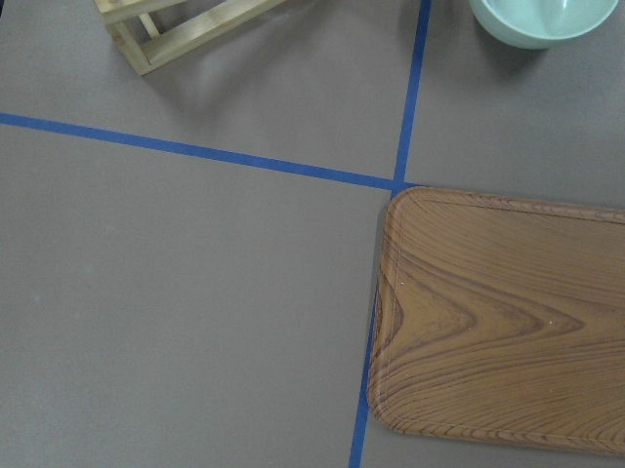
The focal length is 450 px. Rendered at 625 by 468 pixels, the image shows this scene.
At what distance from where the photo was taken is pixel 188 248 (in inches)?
16.19

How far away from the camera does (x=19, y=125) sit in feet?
1.377

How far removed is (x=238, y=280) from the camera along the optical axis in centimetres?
40.9

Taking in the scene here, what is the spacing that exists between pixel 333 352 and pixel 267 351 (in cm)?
5.9

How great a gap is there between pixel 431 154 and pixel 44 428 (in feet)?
1.387

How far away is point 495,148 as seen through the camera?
426 mm

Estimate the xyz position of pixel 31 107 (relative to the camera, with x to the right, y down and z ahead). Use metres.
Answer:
(-0.262, -0.120, 0.422)

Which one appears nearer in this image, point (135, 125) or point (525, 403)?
point (525, 403)

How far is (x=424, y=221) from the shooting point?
0.406 metres

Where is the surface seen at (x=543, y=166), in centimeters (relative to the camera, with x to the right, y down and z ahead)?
(21.6, -6.6, 42.5)

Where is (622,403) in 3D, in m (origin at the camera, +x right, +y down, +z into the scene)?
(0.271, 0.146, 0.394)

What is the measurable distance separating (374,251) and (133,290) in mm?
220

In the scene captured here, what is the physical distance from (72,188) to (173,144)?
9.9 centimetres

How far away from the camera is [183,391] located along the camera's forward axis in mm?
398

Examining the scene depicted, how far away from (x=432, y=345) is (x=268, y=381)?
0.482 ft

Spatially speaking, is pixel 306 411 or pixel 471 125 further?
pixel 471 125

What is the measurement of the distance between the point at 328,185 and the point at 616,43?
31.6 centimetres

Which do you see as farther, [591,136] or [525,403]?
[591,136]

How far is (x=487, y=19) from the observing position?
0.394m

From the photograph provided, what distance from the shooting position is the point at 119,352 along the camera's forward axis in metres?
0.400

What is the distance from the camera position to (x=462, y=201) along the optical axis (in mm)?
408
